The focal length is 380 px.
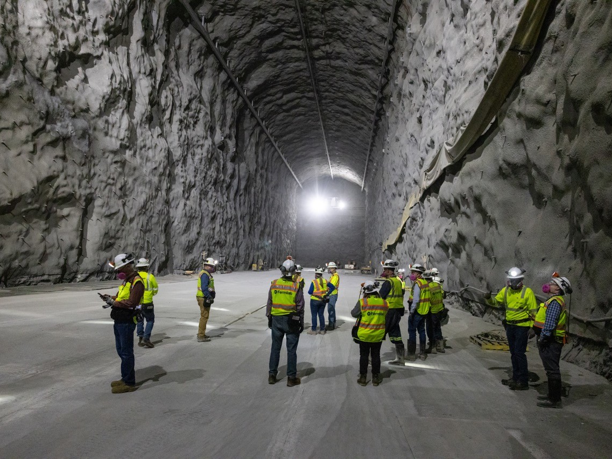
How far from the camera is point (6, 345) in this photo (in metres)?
5.69

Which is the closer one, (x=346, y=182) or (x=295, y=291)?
(x=295, y=291)

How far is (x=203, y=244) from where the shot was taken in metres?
21.5

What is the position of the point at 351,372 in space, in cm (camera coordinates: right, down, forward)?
(67, 211, 565)

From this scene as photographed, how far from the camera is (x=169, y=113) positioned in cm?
1855

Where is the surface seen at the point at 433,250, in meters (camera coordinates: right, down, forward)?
(4.61, 0.77, 14.12)

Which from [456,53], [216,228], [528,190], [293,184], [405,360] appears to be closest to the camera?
[405,360]

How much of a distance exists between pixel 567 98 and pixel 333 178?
152 feet

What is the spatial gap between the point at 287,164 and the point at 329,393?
116 ft

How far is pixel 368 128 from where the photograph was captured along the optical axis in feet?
97.5

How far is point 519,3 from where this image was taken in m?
8.28

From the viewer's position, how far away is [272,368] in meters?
5.00

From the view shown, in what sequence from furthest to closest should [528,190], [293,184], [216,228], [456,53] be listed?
[293,184] → [216,228] → [456,53] → [528,190]

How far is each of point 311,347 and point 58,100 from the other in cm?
1184

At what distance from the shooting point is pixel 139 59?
16.2 metres

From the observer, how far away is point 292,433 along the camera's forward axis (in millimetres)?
3609

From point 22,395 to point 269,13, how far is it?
1969 cm

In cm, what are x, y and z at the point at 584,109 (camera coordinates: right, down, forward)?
(413, -179, 585)

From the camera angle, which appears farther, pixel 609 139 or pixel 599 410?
pixel 609 139

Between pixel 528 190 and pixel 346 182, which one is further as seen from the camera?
pixel 346 182

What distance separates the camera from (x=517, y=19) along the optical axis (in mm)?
8209

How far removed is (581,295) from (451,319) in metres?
4.50

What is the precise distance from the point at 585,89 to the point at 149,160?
1568 centimetres
